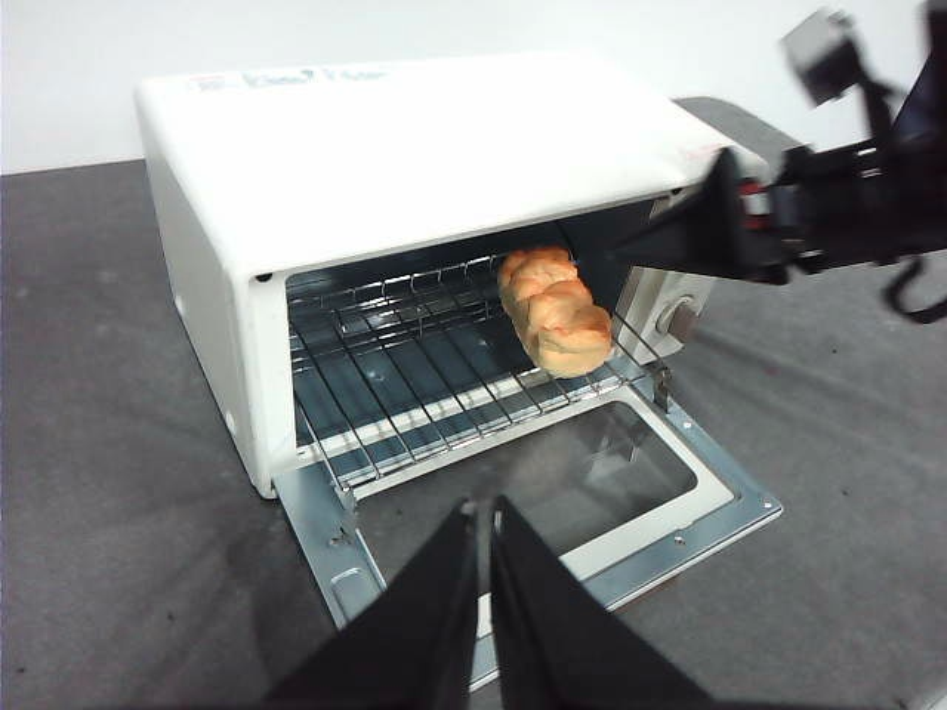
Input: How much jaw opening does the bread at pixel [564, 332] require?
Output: Approx. 56mm
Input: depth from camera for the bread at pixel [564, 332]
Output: Approx. 438mm
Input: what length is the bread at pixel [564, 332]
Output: Approx. 100mm
